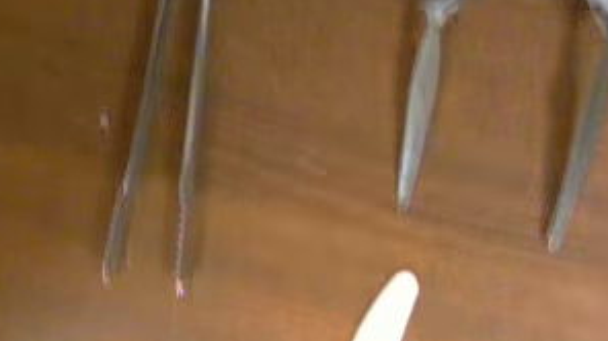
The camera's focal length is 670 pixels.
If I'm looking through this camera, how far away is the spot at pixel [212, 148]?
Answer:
Roughly 0.36 meters.
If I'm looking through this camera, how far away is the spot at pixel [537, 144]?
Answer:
Roughly 0.35 meters.
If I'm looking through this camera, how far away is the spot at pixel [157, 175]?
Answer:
Roughly 0.36 meters.
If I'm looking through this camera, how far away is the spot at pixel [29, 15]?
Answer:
Roughly 0.37 meters.
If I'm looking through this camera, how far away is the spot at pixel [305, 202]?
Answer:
Roughly 0.35 meters.
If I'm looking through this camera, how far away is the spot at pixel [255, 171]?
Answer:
Roughly 0.35 meters.
